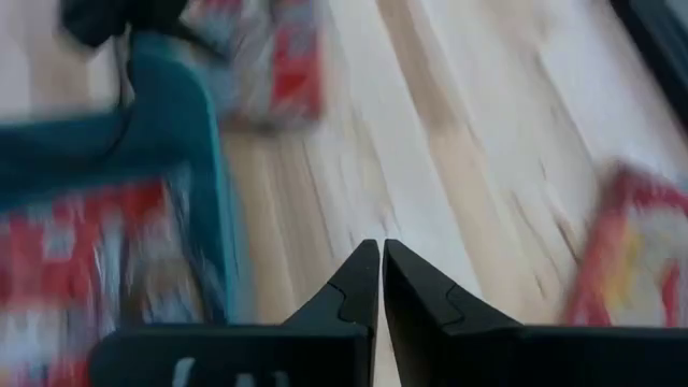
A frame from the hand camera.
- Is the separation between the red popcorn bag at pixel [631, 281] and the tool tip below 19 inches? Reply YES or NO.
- YES
